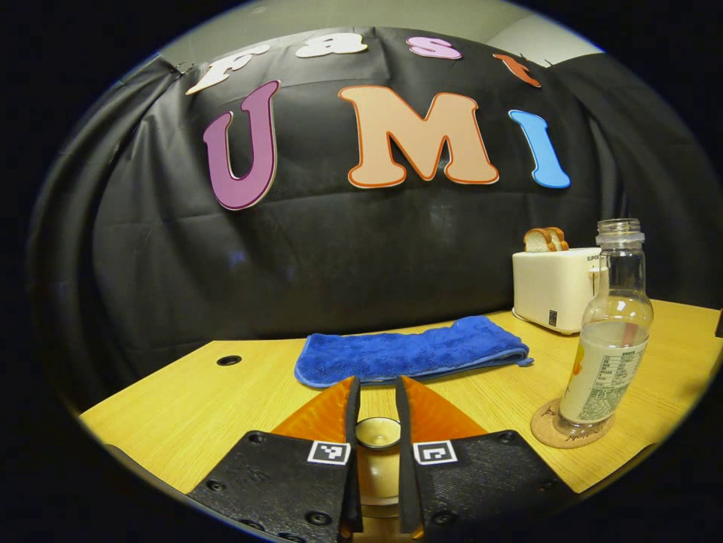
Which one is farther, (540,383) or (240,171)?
(240,171)

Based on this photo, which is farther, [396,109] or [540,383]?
[396,109]

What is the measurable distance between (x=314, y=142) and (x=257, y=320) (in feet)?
1.555

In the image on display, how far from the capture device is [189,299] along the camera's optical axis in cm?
49.6

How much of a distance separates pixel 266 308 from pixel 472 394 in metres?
0.457

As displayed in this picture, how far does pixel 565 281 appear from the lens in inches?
10.69

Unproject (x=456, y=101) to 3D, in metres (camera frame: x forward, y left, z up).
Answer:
(0.438, -0.232, 0.502)

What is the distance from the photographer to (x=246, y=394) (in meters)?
0.274

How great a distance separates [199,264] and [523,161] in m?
0.861

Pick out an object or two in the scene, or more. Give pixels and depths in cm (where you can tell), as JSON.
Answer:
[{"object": "teacup lid", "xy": [378, 431]}, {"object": "folded blue towel", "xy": [413, 351], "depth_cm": 30.8}]

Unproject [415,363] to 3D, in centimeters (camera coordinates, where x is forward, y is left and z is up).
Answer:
(27.3, -6.5, -12.9)

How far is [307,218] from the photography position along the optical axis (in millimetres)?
483

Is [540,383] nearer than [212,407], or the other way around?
[540,383]

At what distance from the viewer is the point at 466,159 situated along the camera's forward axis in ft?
1.493

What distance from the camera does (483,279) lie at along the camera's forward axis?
494 mm

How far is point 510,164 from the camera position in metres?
0.458

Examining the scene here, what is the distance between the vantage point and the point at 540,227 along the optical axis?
0.467 m

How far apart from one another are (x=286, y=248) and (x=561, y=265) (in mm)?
515
